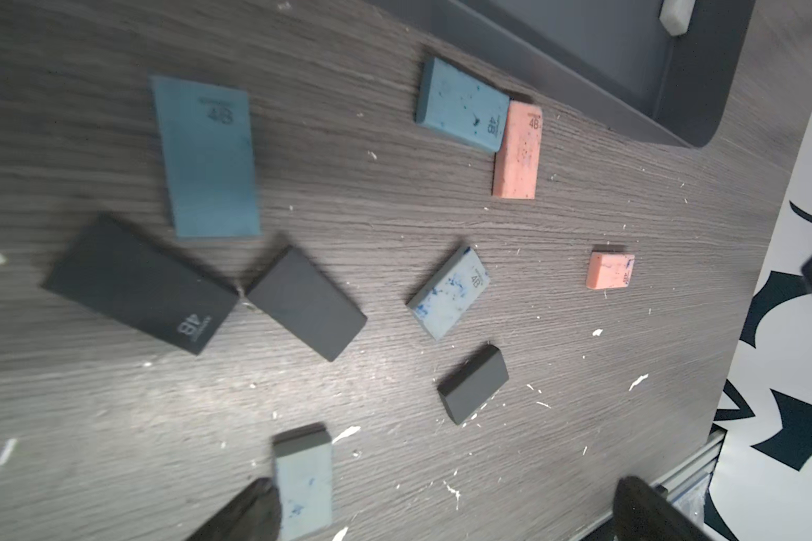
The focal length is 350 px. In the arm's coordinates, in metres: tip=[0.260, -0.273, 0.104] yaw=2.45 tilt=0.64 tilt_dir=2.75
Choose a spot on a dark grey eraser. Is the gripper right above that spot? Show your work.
Dark grey eraser: pixel (474, 384)
Spot straight below the gripper: (331, 369)
Error right in the image ≈ 0.081 m
Error up in the image ≈ -0.029 m
Image right, in the arm's axes = (cos(yaw), sin(yaw)) = (cos(2.45), sin(2.45)) = (-0.770, 0.638)
Image up, in the arm's axes = (-sin(yaw), cos(yaw)) = (-0.638, -0.770)
Move = error right × image right + error up × image up = 0.081 × (-0.770, 0.638) + (-0.029) × (-0.638, -0.770) = (-0.044, 0.074) m
Target = tip + move = (0.260, -0.273) + (-0.044, 0.074) = (0.216, -0.199) m
Length of the move = √((-0.044)² + 0.074²) = 0.086 m
Lined up (within 0.02 m)? 0.086 ≥ 0.02, so no
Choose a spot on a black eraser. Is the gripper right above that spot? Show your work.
Black eraser: pixel (115, 272)
Spot straight below the gripper: (331, 369)
Error right in the image ≈ -0.065 m
Error up in the image ≈ 0.053 m
Image right, in the arm's axes = (cos(yaw), sin(yaw)) = (cos(2.45), sin(2.45)) = (-0.770, 0.638)
Image up, in the arm's axes = (-sin(yaw), cos(yaw)) = (-0.638, -0.770)
Move = error right × image right + error up × image up = -0.065 × (-0.770, 0.638) + 0.053 × (-0.638, -0.770) = (0.016, -0.082) m
Target = tip + move = (0.260, -0.273) + (0.016, -0.082) = (0.276, -0.355) m
Length of the move = √(0.016² + (-0.082)²) = 0.084 m
Lined up (within 0.02 m)? 0.084 ≥ 0.02, so no
